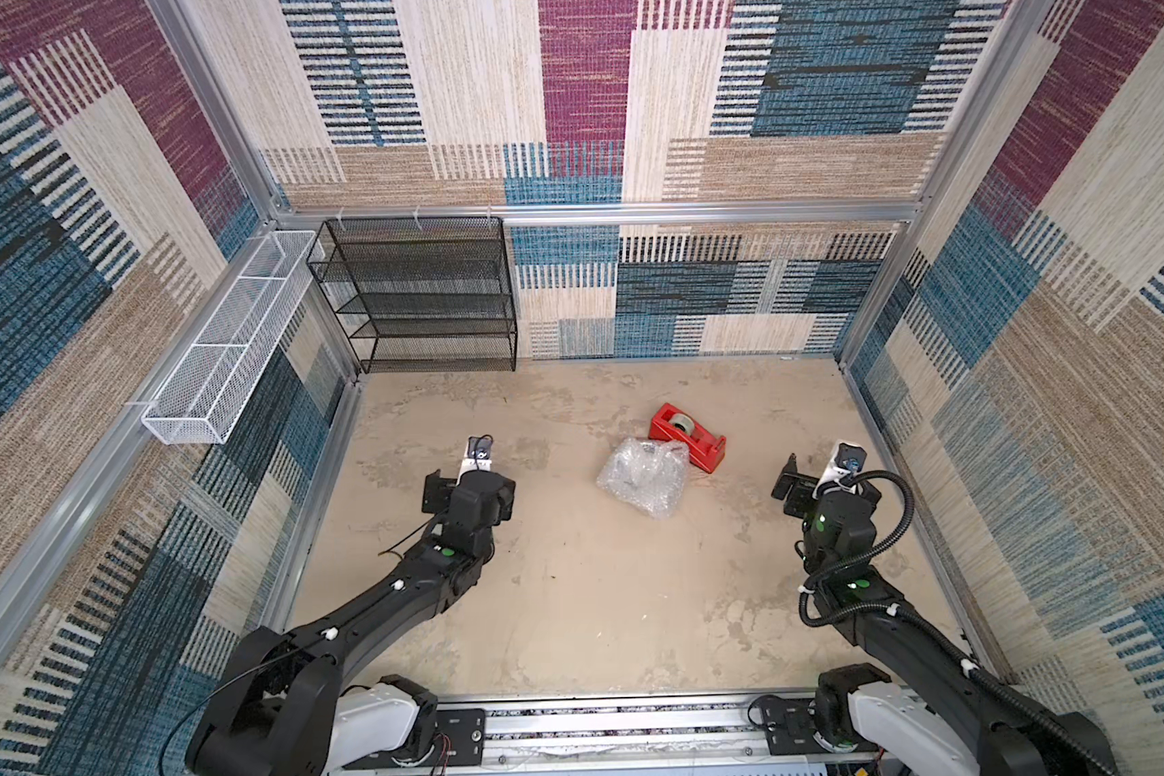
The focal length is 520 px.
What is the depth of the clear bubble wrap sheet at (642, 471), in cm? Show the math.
True size ≈ 15.2 cm
Edge pixels: (605, 457), (680, 485)
Size in pixels = √((680 - 605)² + (485 - 457)²) = 80 px
Distance = focal length × true size / size in pixels = 520 × 15.2 / 80 = 98.8 cm
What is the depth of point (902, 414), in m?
1.066
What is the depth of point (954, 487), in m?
0.922
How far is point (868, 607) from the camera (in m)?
0.593
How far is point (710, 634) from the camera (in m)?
0.843
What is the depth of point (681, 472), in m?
0.954
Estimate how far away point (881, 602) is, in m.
0.600
